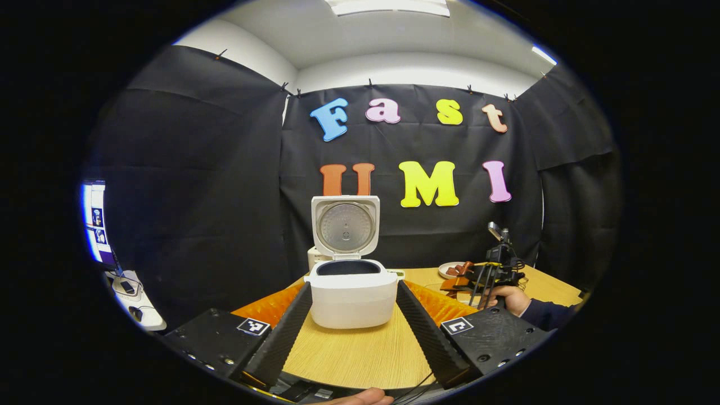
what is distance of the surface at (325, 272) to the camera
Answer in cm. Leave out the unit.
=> 52
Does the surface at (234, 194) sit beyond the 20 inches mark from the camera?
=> yes
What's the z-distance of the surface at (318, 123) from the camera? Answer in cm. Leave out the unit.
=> 103
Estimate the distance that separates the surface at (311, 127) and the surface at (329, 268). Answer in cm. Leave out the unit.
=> 96
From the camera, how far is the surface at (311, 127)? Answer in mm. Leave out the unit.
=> 1030
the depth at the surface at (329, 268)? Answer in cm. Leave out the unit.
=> 55
